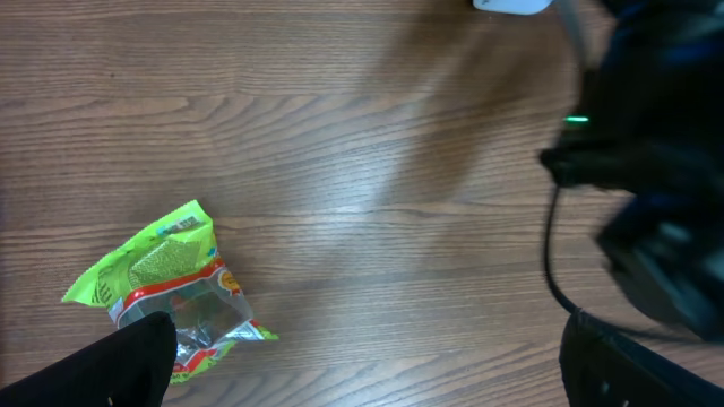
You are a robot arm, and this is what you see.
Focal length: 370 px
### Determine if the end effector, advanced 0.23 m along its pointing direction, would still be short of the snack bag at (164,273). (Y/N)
N.

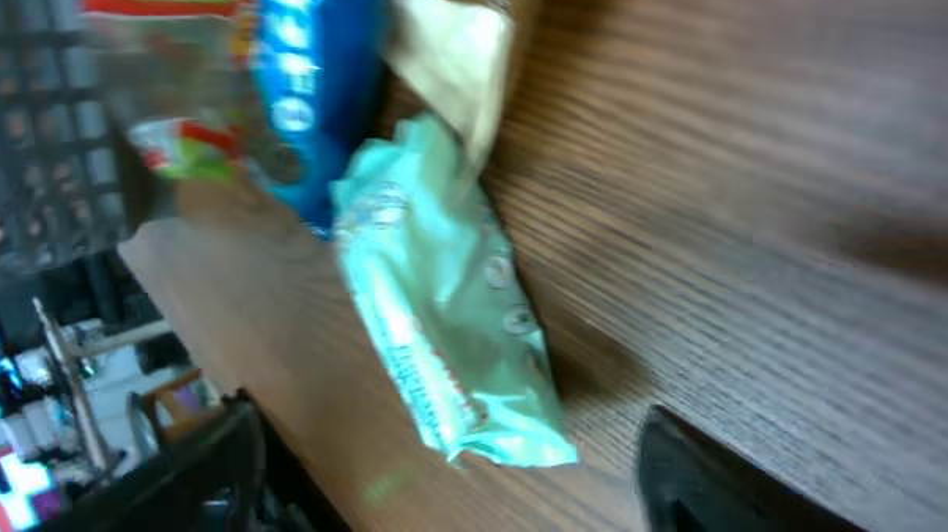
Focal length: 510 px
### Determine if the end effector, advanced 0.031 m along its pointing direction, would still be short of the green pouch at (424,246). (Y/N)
Y.

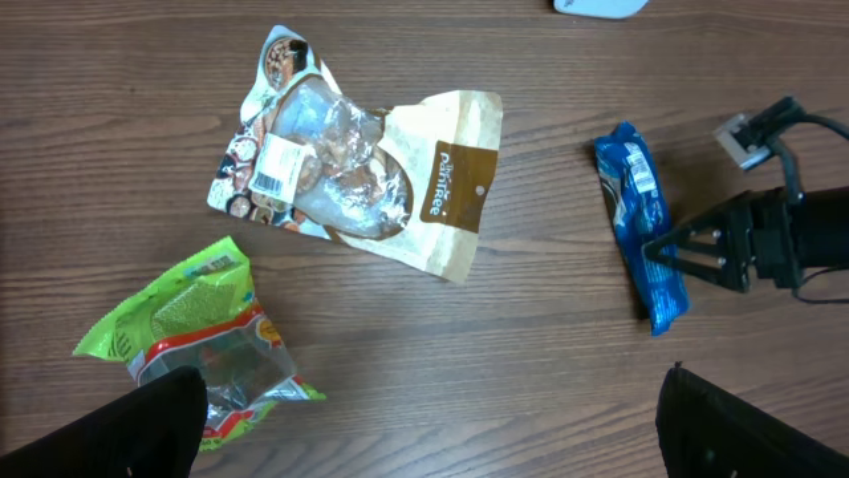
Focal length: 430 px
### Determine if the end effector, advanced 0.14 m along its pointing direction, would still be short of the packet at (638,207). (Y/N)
Y.

